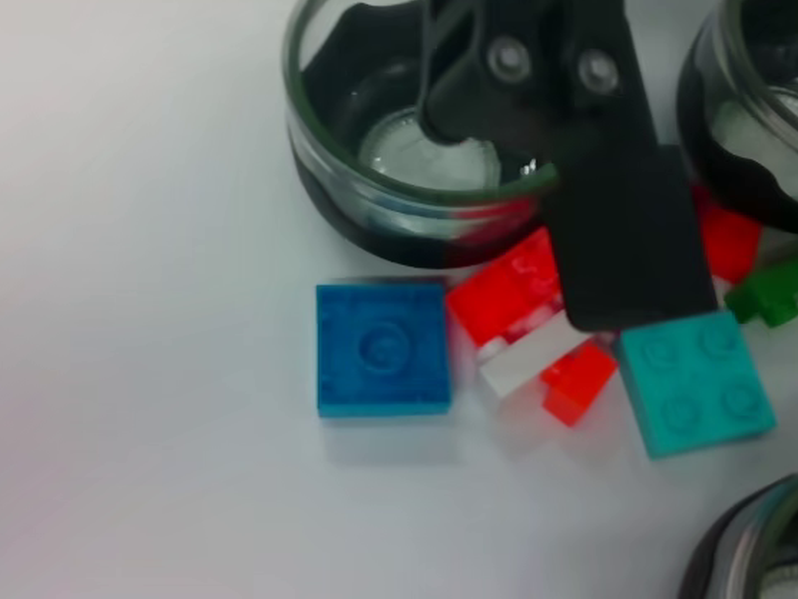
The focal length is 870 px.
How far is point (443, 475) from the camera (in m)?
0.207
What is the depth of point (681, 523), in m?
0.208
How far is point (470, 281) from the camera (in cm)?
21.2
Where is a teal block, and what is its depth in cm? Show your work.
Pixel: (692, 381)
Edge pixels: (629, 398), (756, 368)
Size in the image = sqrt((756 - 629)^2 + (398 - 368)^2) = 130 px
Actual size: about 3.2 cm
Depth = focal length * actual size / size in the image = 870 * 3.2 / 130 = 21.4 cm
